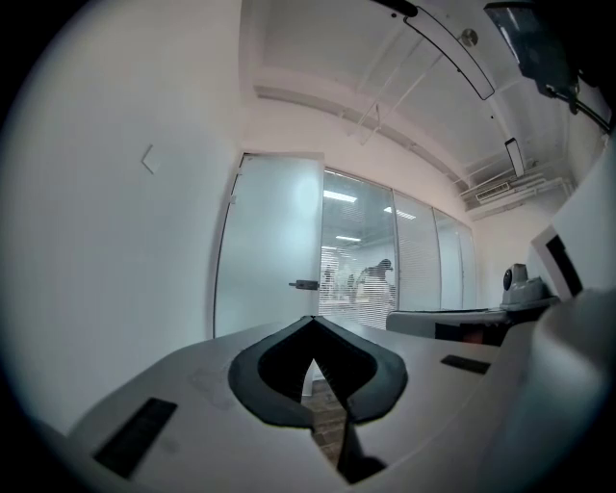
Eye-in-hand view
Q: Find a dark handle. Give the pixel, then the depth in meters.
A: (305, 284), 1.14 m
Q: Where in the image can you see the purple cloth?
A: I can't tell, because I don't see any purple cloth.
Q: What's the z-distance of pixel (423, 298) from the camera (meters)?
A: 1.73 m.
Q: Is pixel (350, 143) farther from the camera than pixel (192, 254), or is it the other way around?
A: Pixel (350, 143).
